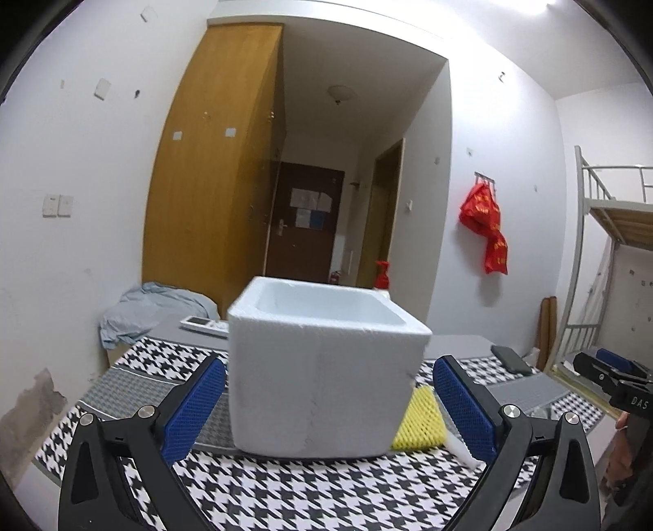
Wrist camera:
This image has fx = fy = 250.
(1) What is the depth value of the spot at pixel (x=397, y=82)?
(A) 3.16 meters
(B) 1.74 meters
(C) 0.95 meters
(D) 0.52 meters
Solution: B
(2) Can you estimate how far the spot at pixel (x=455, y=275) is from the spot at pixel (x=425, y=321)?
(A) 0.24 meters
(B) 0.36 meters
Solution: B
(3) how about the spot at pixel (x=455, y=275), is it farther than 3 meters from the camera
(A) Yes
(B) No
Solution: B
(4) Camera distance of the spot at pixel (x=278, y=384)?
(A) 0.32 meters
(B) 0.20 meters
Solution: B
